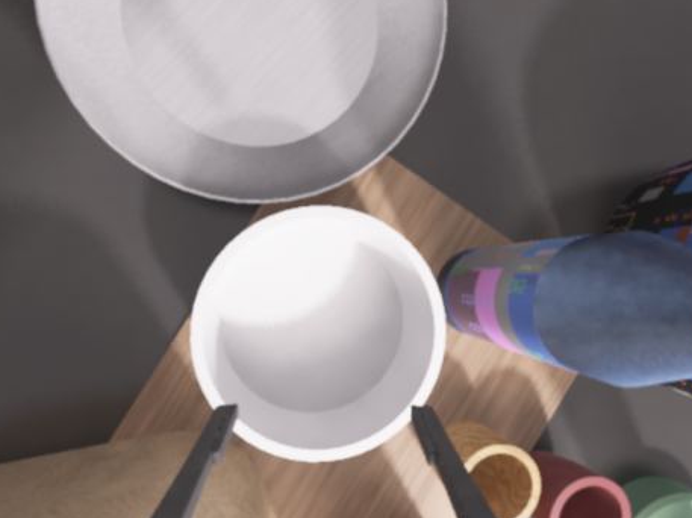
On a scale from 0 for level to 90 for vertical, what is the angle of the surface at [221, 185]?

Approx. 27 degrees

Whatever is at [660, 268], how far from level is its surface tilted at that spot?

Approx. 65 degrees

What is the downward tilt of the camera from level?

Approx. 80 degrees

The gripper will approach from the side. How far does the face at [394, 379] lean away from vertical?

Approx. 1 degree

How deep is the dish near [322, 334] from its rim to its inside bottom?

Approx. 0.046m

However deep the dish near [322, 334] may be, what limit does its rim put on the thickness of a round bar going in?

Approx. 0.108m

